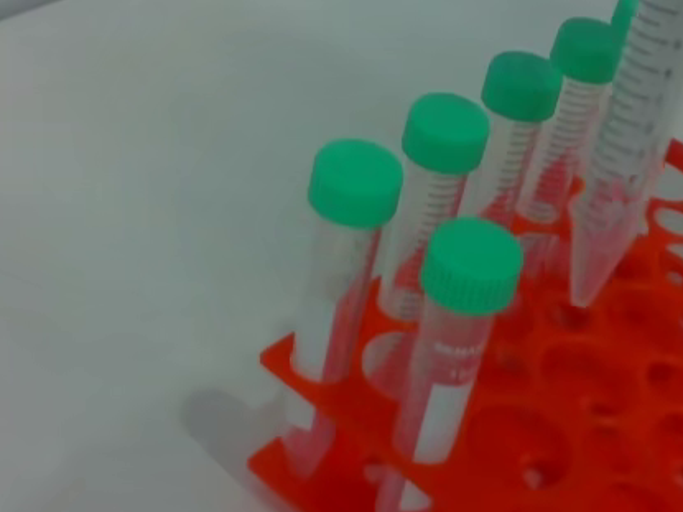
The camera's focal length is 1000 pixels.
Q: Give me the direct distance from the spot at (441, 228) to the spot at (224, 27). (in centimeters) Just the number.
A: 30.0
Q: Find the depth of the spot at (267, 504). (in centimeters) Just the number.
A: 28.0
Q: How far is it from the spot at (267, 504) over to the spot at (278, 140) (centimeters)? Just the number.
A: 18.0
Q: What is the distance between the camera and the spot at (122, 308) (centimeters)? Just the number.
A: 32.9
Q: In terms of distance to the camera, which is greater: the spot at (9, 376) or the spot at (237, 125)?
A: spot at (237, 125)
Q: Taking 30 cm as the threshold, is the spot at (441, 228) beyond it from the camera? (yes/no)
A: No.
